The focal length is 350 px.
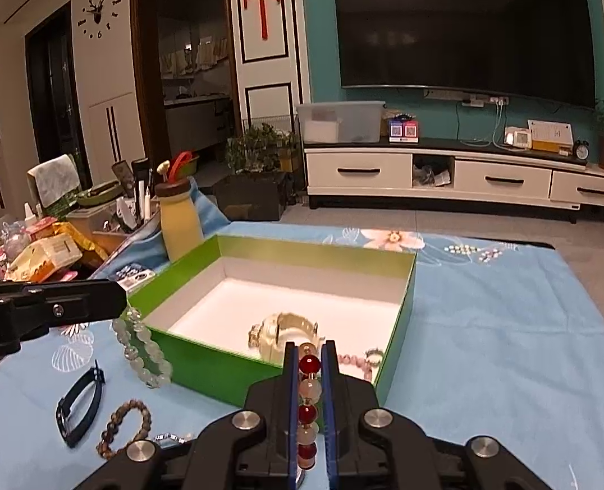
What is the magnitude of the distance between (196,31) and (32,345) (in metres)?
4.361

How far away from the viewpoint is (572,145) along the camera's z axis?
1630 millimetres

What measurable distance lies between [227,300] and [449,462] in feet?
1.346

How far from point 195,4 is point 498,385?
444.2 cm

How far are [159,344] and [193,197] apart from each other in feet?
1.286

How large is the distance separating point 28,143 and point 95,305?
4075 millimetres

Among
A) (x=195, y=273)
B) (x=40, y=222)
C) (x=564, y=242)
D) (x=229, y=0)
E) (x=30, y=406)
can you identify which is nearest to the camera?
(x=30, y=406)

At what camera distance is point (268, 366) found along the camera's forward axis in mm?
237

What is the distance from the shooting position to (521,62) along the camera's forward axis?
1.546 m

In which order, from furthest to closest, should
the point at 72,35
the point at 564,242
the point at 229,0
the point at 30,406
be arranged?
the point at 72,35
the point at 229,0
the point at 564,242
the point at 30,406

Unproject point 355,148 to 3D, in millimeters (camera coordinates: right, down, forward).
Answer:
(288, -529, 1819)

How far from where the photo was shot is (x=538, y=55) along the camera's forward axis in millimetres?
1485

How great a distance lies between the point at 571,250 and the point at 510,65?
113.4cm

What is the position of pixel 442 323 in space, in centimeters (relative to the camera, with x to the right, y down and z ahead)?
(16.1, 8.9, 36.7)

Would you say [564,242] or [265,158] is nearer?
[564,242]

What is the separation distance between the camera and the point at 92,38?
2235 mm

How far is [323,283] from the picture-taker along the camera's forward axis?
1.432 ft

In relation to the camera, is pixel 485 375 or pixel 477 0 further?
pixel 477 0

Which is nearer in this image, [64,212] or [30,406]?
[30,406]

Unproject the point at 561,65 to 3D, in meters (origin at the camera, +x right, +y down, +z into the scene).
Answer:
(1.565, -1.136, 1.450)

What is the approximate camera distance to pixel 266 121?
7.204ft

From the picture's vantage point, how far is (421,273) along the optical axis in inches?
18.61

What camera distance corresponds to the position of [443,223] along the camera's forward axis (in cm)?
175.4
